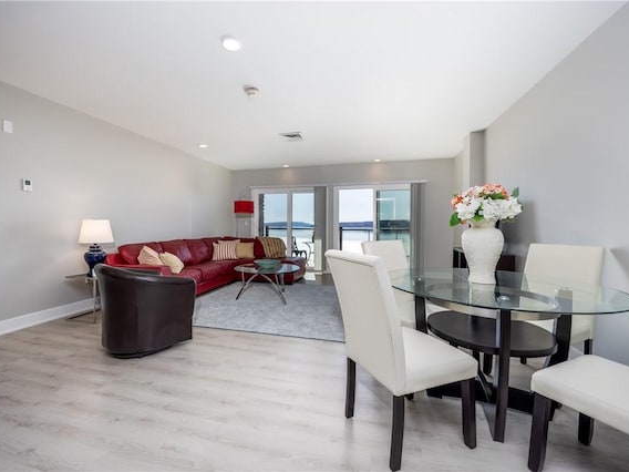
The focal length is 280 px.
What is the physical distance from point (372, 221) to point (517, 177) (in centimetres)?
344

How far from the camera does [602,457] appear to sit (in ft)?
4.53

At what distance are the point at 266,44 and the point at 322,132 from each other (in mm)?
2157

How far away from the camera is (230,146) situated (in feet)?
16.7

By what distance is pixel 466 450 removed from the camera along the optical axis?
1411 millimetres

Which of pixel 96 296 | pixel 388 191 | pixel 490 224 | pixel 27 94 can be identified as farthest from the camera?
pixel 388 191

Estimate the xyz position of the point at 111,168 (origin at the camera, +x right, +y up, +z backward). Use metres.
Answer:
(-2.87, 0.94, -3.91)

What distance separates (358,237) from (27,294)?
5.74m

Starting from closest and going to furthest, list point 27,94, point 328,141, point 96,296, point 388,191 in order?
point 27,94 → point 96,296 → point 328,141 → point 388,191

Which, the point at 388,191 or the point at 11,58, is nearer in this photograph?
the point at 11,58

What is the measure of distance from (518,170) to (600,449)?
2698 mm

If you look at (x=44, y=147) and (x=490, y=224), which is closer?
(x=490, y=224)

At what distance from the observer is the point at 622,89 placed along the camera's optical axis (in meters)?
1.91

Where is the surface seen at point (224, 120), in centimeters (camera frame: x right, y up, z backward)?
(-122, 156, -377)

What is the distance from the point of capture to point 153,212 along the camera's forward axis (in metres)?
4.70

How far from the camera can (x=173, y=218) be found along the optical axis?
5.20 metres

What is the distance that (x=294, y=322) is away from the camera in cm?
318

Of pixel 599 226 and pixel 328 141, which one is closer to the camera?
pixel 599 226

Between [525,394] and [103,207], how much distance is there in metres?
4.84

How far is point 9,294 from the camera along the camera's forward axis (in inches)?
113

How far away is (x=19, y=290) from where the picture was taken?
2940 millimetres

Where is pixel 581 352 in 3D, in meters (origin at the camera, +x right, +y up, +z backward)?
(2.16, -0.94, -2.35)

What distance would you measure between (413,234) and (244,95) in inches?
177
